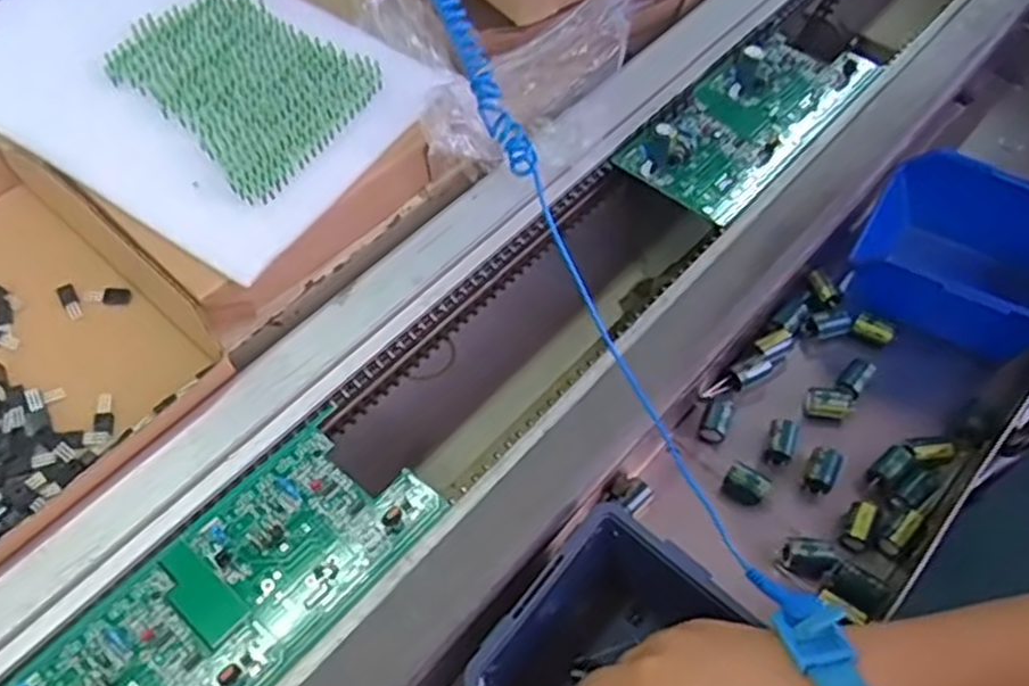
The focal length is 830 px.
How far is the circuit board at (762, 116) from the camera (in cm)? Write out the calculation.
Opposite edges: (846, 45), (684, 207)
Actual size: about 16.7 cm
Apparent size = sqrt((846 - 684)^2 + (207 - 45)^2) = 229 px
Depth = focal length * actual size / apparent size = 830 * 16.7 / 229 = 60.5 cm
